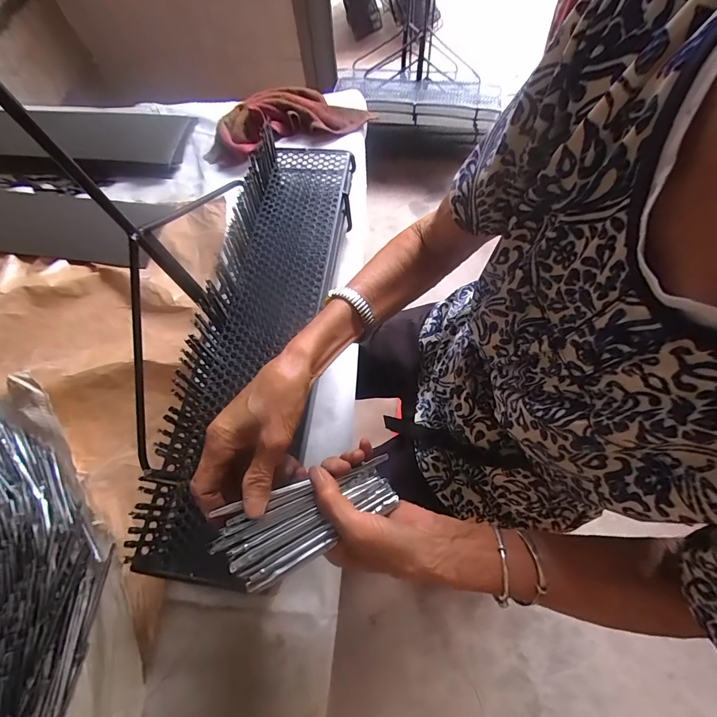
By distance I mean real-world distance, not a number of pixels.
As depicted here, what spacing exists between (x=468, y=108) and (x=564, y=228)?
1597 millimetres

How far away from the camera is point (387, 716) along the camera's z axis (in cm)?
89.4

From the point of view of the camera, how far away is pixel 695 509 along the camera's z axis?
0.199 meters

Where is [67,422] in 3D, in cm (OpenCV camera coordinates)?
(-41.2, 9.0, 50.5)

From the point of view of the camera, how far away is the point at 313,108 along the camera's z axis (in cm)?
73.9

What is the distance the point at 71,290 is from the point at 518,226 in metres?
0.690

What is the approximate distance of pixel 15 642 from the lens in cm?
38.3

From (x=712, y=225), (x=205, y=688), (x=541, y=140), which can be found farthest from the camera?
(x=205, y=688)

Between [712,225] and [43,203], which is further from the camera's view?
[43,203]

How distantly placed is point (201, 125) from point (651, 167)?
85.6 cm

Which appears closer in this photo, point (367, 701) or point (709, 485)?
point (709, 485)

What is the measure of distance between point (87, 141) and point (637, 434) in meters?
1.168

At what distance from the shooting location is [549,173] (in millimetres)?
237

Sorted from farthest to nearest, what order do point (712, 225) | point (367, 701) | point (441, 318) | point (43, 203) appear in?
1. point (367, 701)
2. point (43, 203)
3. point (441, 318)
4. point (712, 225)

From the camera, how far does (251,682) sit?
1.264 feet

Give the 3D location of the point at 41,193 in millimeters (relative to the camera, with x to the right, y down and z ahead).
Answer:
(-645, -337, 725)

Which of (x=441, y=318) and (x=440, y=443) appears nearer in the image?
(x=440, y=443)

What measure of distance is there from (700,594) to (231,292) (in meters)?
0.538

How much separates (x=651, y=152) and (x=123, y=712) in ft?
2.099

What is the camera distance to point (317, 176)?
56.1cm

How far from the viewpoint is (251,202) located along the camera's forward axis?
1.764ft

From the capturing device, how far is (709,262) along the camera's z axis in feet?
0.499

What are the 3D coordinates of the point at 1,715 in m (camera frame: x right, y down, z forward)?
(-0.361, 0.361, 0.360)
